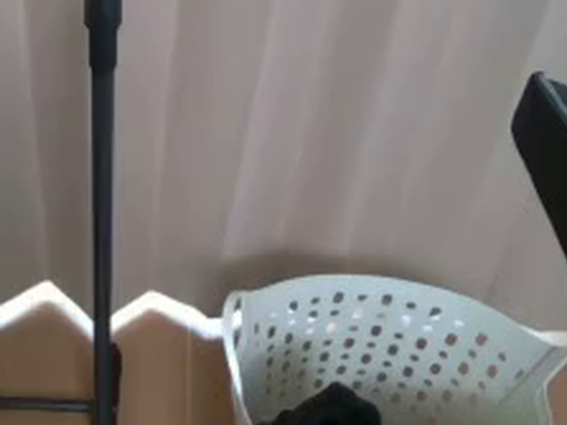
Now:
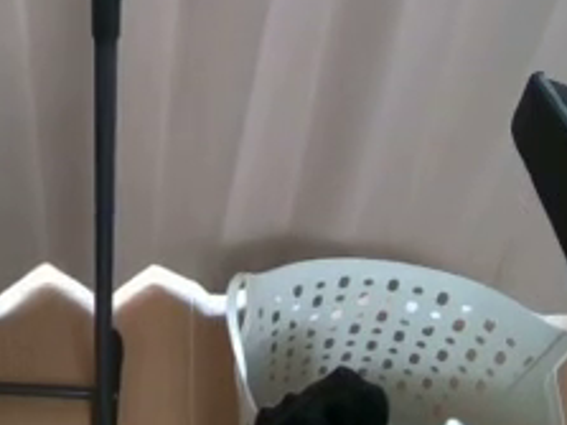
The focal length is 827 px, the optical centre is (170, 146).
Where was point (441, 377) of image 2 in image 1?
[434, 391]
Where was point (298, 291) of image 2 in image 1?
[294, 306]
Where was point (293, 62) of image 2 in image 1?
[288, 82]
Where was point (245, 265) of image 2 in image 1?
[241, 283]
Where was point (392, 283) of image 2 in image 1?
[386, 298]
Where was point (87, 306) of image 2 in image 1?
[85, 324]
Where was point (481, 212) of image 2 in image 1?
[474, 227]
